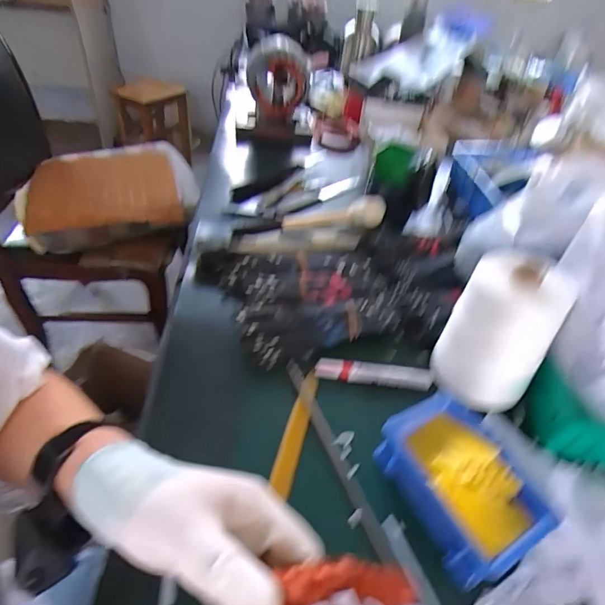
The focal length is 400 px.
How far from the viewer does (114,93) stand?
236.6 centimetres

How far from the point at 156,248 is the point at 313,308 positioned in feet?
2.318

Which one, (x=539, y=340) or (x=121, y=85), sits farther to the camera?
(x=121, y=85)

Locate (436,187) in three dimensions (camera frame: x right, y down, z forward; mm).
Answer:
(320, -275, 964)

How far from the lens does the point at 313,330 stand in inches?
20.61

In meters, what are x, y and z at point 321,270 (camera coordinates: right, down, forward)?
(0.029, -0.048, 0.598)

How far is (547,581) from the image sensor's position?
0.365 m

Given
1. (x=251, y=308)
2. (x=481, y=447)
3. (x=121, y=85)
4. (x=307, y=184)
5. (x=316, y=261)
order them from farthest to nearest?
(x=121, y=85), (x=307, y=184), (x=316, y=261), (x=251, y=308), (x=481, y=447)

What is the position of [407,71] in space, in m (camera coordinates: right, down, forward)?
(0.333, -0.734, 1.280)

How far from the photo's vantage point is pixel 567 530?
0.389 m

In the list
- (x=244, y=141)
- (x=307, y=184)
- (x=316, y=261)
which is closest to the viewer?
(x=316, y=261)

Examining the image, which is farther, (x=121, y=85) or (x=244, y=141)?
(x=121, y=85)

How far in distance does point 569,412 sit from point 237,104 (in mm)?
1152

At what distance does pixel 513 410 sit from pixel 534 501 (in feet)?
0.420

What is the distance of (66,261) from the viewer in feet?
3.530

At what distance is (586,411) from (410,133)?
0.823 m

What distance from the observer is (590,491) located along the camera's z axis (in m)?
0.411

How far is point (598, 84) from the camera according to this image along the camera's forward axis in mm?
1216

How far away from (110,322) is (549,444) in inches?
46.20

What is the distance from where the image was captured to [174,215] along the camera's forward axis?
3.548 feet

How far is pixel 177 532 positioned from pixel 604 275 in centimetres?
42.0

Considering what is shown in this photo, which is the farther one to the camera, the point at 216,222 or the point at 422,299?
the point at 216,222

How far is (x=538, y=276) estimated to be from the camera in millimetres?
413
